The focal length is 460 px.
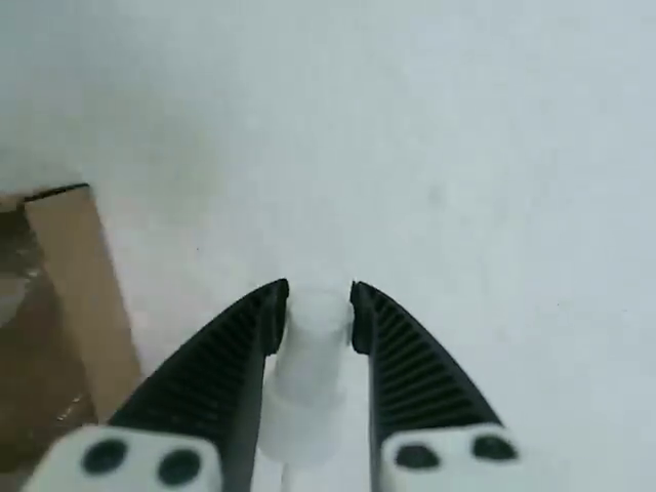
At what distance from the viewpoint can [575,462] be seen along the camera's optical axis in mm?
250

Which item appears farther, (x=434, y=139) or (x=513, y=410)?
(x=513, y=410)

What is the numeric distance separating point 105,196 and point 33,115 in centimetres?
4.3

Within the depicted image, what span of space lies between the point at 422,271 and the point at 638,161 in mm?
100

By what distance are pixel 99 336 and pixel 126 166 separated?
0.258ft

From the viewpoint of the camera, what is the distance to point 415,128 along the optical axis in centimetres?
19.2

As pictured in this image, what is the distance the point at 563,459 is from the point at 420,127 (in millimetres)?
195

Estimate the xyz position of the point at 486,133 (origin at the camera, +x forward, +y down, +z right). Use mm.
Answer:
(192, -47, 61)

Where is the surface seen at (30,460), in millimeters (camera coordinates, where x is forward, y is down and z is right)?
(246, 115, -165)

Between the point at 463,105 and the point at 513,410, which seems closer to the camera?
the point at 463,105

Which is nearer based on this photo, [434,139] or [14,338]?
[434,139]

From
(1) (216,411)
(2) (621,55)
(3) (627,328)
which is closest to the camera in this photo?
(1) (216,411)

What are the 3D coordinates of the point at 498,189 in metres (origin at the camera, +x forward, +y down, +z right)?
(0.200, -0.025, 0.069)

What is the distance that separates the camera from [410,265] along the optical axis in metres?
0.217

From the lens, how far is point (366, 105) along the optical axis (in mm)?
190

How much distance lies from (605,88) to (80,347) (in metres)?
0.240

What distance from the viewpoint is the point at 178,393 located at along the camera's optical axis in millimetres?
92

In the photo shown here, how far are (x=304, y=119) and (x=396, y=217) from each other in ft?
0.192

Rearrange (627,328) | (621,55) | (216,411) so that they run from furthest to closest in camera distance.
1. (627,328)
2. (621,55)
3. (216,411)

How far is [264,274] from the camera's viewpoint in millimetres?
221

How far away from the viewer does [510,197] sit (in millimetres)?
201

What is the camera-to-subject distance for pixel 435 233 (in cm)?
20.9

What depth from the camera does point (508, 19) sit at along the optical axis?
17.6cm
